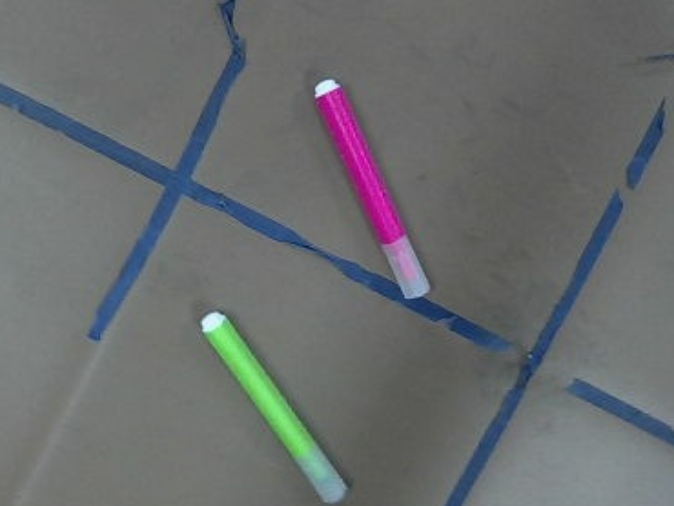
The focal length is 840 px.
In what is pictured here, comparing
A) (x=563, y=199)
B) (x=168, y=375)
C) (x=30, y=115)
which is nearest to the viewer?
(x=30, y=115)

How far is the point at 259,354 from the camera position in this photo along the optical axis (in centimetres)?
48.6

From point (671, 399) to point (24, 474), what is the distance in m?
0.390

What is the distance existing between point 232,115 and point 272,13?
0.061 m

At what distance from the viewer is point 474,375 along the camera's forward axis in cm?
51.2

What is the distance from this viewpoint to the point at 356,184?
48.0cm

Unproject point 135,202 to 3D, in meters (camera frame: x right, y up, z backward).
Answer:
(-0.113, 0.028, -0.464)

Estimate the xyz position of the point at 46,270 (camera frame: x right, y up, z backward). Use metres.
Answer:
(-0.162, -0.010, -0.459)

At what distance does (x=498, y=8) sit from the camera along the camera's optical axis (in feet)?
1.606

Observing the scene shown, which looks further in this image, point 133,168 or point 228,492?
point 228,492

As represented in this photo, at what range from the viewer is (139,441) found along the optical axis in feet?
1.572

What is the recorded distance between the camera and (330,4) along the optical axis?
472mm

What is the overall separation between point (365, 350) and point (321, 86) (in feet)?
0.508

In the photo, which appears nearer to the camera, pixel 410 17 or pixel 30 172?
pixel 30 172

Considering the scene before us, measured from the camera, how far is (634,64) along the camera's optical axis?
1.666 feet

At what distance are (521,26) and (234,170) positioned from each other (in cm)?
18.5

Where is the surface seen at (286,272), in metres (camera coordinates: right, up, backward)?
(-0.029, -0.011, -0.484)

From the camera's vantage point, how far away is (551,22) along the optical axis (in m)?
0.496

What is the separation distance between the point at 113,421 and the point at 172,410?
1.33 inches

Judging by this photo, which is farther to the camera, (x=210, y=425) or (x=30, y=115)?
(x=210, y=425)

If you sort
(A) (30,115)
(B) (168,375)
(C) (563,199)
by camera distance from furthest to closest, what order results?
(C) (563,199) > (B) (168,375) > (A) (30,115)

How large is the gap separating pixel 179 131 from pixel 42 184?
81 millimetres

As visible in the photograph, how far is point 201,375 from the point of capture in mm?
482
